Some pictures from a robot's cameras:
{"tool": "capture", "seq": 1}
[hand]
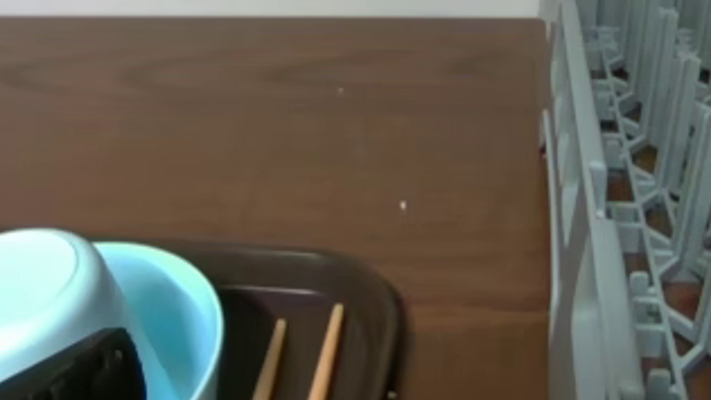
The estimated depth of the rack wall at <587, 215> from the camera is 21.4 centimeters.
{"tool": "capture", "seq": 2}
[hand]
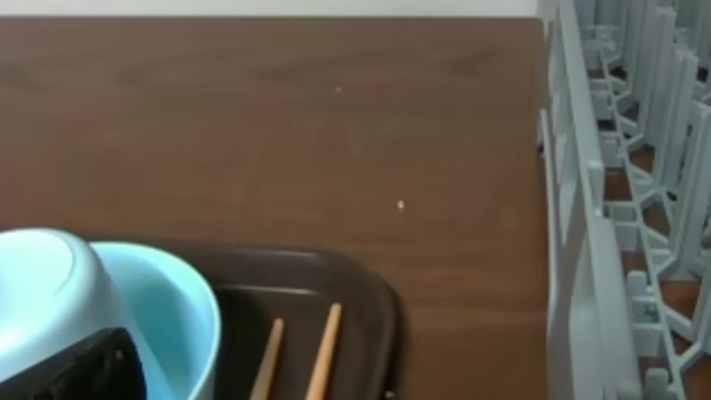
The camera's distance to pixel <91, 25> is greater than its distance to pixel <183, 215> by 21.7 centimeters.
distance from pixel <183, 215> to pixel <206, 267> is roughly 5.3 centimeters
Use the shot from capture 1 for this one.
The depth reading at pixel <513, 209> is 39.1 centimeters.
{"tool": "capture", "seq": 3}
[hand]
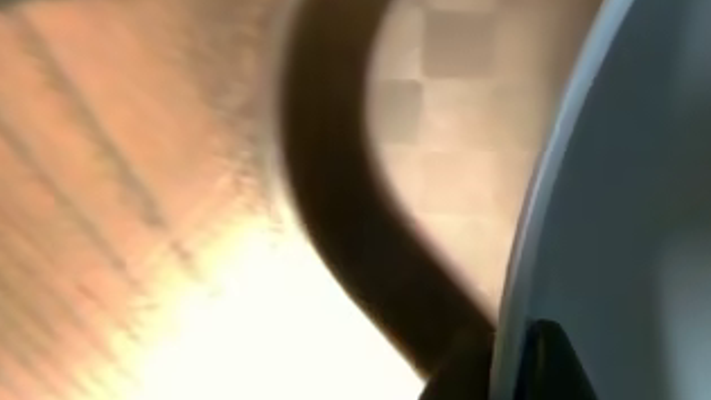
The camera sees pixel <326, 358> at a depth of 15.3 centimeters.
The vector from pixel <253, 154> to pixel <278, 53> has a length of 2.0 centimeters.
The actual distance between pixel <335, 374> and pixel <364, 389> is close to 0.7 centimeters.
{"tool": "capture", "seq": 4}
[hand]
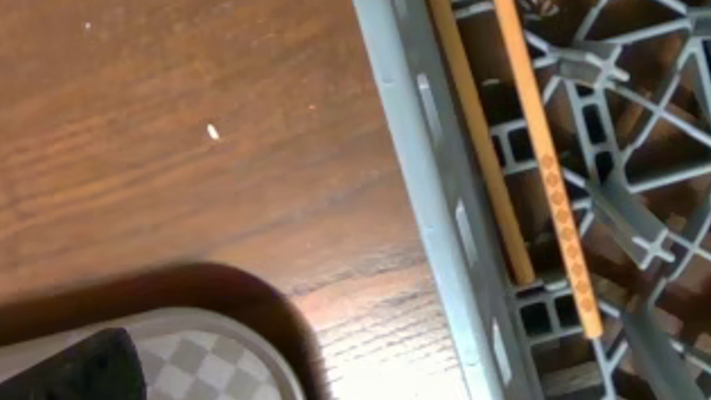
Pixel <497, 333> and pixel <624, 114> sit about 10.3 centimeters from each other.
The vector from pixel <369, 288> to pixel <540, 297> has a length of 7.1 centimeters.
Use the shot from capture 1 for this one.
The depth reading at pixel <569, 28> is 30.8 centimeters.
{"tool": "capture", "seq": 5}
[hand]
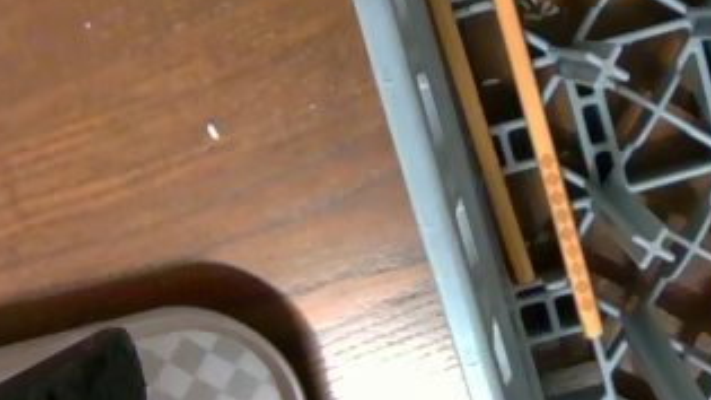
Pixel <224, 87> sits 29.9 centimeters from the camera.
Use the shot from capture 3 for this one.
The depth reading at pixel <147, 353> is 16.4 centimeters.
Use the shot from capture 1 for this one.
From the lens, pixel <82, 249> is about 25.4 centimeters away.
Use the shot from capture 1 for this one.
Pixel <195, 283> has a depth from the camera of 29.8 centimeters.
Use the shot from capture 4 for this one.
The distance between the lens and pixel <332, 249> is 30.6 centimeters.
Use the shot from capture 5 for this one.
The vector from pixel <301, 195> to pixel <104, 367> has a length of 21.0 centimeters.
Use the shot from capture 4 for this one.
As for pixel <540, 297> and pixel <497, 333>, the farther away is pixel <540, 297>.
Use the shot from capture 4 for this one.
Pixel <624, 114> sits 26.3 centimeters from the camera.
